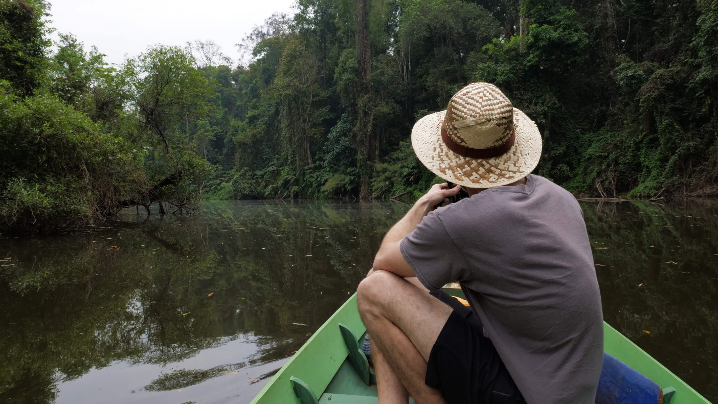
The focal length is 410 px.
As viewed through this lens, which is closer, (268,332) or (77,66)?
(268,332)

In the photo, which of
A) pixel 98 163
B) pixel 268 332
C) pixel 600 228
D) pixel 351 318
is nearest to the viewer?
pixel 351 318

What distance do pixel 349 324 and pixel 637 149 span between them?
51.8ft

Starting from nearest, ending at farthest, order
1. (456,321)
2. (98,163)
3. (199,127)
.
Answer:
(456,321) → (98,163) → (199,127)

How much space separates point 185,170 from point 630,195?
15634 millimetres

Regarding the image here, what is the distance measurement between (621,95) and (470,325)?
18.7m

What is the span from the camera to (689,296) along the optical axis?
133 inches

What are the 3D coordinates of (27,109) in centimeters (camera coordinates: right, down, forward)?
(-590, -165, 722)

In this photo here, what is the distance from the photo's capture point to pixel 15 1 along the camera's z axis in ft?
29.5

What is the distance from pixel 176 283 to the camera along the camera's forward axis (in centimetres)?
451

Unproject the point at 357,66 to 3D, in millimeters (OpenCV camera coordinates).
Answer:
(-67, -8360, 25125)

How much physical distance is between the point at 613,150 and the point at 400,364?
17.2m

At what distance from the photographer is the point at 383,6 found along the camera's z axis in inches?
1080

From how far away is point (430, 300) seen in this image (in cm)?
139

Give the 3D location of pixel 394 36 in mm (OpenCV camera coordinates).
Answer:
(2427, -11260, 27547)

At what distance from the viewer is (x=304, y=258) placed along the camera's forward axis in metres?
5.72

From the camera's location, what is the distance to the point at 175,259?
19.3ft

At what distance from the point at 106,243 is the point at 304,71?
23.5m

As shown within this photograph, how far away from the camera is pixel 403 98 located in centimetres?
2498

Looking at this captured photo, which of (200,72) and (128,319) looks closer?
(128,319)

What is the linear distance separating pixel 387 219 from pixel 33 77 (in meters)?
8.92

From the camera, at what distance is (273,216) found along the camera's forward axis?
13633 millimetres

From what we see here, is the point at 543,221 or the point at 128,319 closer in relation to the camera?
the point at 543,221
